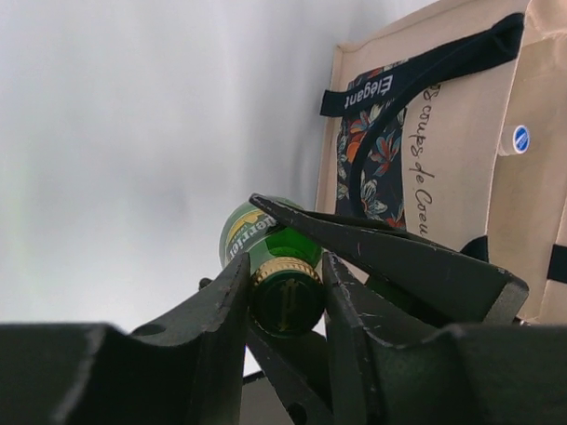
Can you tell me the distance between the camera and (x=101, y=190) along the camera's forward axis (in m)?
0.37

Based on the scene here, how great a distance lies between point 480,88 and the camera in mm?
291

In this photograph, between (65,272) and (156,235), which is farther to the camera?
(156,235)

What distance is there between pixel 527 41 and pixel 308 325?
0.39 metres

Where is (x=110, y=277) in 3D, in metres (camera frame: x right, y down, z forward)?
(-0.180, 0.068, 0.379)

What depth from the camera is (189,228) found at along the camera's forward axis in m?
0.42

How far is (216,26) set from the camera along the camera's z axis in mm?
415

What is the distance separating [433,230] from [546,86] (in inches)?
9.33

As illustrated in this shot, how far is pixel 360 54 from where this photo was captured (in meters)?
0.47

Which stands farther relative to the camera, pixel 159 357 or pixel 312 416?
pixel 312 416

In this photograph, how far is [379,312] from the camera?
84mm

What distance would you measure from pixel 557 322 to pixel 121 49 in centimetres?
52.0

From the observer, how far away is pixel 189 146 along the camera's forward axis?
41.0 centimetres

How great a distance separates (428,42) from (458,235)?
0.673 feet

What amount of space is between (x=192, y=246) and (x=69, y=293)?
0.422 ft

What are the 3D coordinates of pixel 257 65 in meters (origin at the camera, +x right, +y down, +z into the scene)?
(-0.032, -0.179, 0.443)

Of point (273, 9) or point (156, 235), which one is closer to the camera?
point (156, 235)

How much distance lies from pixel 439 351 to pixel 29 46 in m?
0.42

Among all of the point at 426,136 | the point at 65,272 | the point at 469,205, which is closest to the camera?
the point at 469,205

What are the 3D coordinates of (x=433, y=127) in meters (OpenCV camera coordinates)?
(0.136, -0.077, 0.325)

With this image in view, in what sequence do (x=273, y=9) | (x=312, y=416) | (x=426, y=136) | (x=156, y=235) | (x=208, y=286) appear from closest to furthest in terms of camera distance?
(x=208, y=286) < (x=312, y=416) < (x=426, y=136) < (x=156, y=235) < (x=273, y=9)

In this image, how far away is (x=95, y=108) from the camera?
363 mm

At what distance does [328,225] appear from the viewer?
0.535 ft
